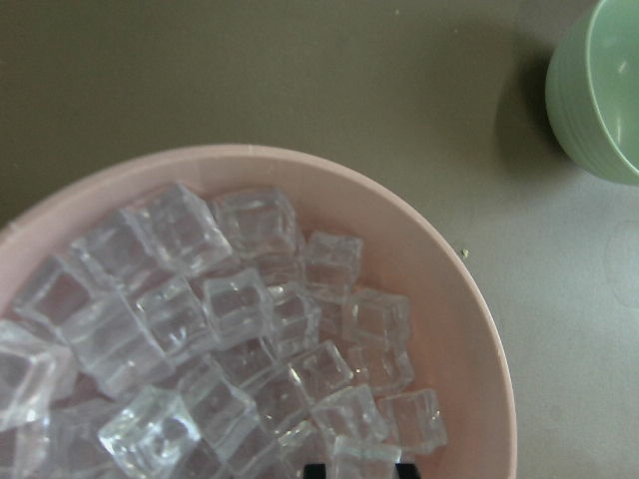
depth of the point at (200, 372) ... 18 cm
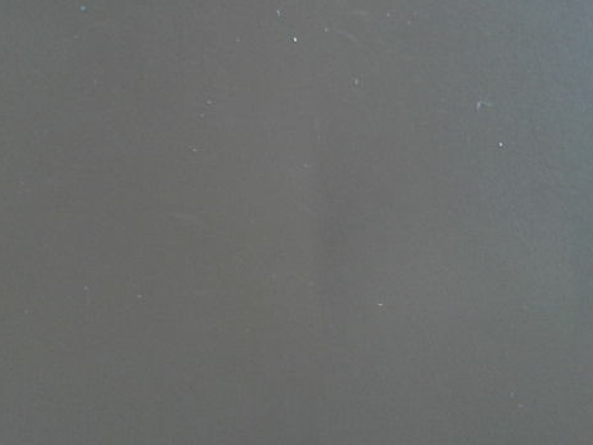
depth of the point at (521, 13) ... 23 cm
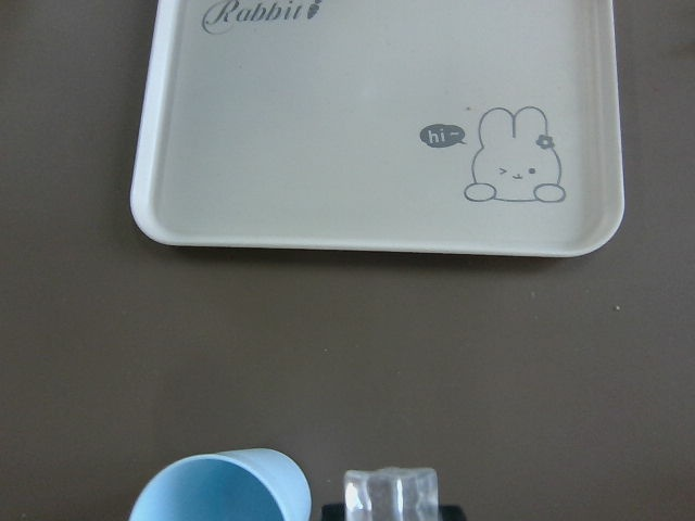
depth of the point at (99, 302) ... 33 cm
